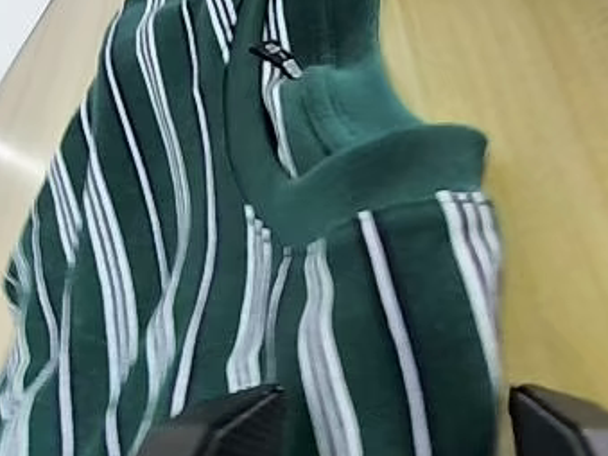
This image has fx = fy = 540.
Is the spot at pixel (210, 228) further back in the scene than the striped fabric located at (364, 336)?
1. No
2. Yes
2. Yes
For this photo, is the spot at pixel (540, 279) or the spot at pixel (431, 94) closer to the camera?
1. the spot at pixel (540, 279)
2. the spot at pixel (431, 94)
1. the spot at pixel (540, 279)
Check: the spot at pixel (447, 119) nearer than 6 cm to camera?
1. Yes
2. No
2. No
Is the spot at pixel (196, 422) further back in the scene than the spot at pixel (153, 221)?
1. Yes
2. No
2. No
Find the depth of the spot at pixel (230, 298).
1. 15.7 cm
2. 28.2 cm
1. 15.7 cm
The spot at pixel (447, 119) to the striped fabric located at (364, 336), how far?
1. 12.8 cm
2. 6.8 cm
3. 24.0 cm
2. 6.8 cm
